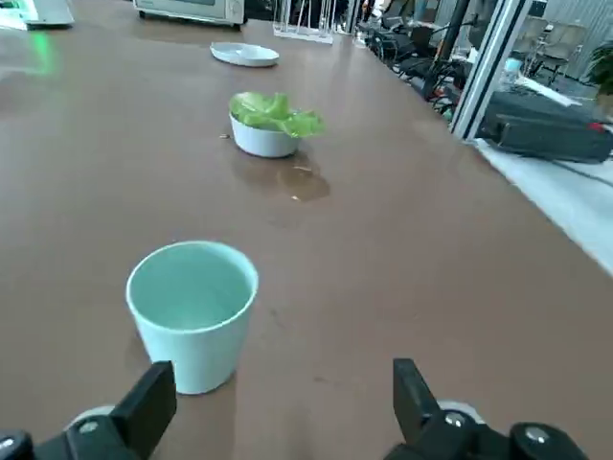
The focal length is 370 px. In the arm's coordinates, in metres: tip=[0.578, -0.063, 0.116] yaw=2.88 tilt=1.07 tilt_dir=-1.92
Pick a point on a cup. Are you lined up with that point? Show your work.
Cup: pixel (192, 312)
Going straight down, the gripper lands: below the image
Offset right in the image ~ -0.066 m
Offset up in the image ~ 0.094 m
Image right, in the arm's axes = (cos(yaw), sin(yaw)) = (cos(2.88), sin(2.88)) = (-0.966, 0.259)
Image up, in the arm's axes = (-sin(yaw), cos(yaw)) = (-0.259, -0.966)
Move = offset right * image right + offset up * image up = -0.066 * (-0.966, 0.259) + 0.094 * (-0.259, -0.966) = (0.039, -0.108) m
Target = tip + move = (0.578, -0.063) + (0.039, -0.108) = (0.617, -0.171) m
Length of the move = sqrt(0.039**2 + (-0.108)**2) = 0.115 m
Lined up (within 0.02 m)? 0.115 >= 0.02, so no
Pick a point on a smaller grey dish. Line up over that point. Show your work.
Smaller grey dish: pixel (265, 143)
Going straight down, the gripper lands: below the image
Offset right in the image ~ -0.041 m
Offset up in the image ~ 0.409 m
Image right, in the arm's axes = (cos(yaw), sin(yaw)) = (cos(2.88), sin(2.88)) = (-0.966, 0.259)
Image up, in the arm's axes = (-sin(yaw), cos(yaw)) = (-0.259, -0.966)
Move = offset right * image right + offset up * image up = -0.041 * (-0.966, 0.259) + 0.409 * (-0.259, -0.966) = (-0.066, -0.406) m
Target = tip + move = (0.578, -0.063) + (-0.066, -0.406) = (0.512, -0.469) m
Length of the move = sqrt((-0.066)**2 + (-0.406)**2) = 0.411 m
Already lined up (within 0.02 m)? 0.411 >= 0.02, so no
